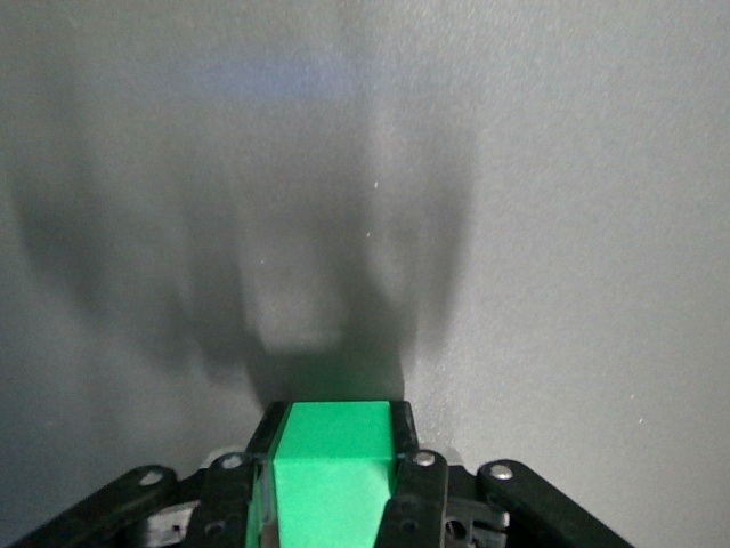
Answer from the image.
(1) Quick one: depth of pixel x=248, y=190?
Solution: about 5.3 in
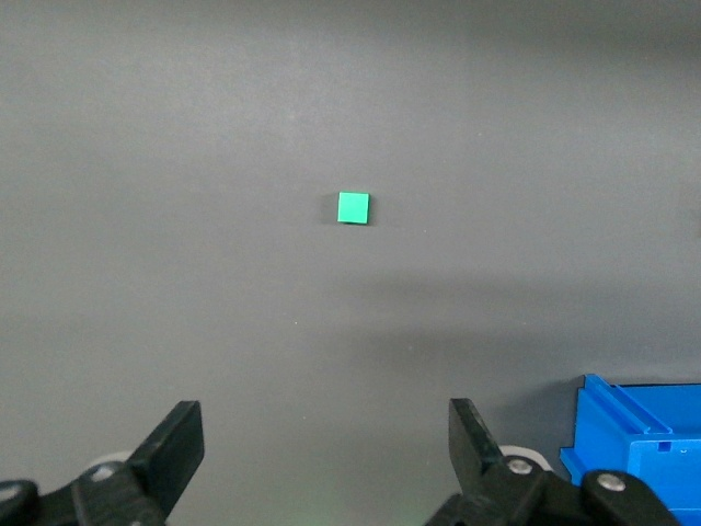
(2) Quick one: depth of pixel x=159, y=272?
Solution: about 22.4 in
